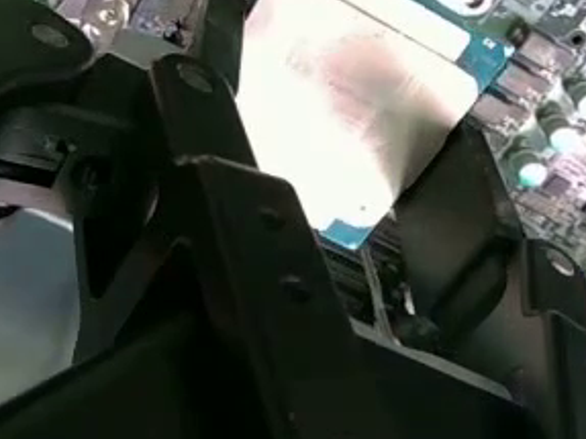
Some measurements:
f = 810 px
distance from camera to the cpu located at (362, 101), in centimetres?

14.8 centimetres

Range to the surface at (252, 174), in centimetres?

9.5 centimetres

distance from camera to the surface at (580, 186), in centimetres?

24.8 centimetres

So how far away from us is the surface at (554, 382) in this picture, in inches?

3.7 inches

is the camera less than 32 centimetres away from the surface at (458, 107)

yes

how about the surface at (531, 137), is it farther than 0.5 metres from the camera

no

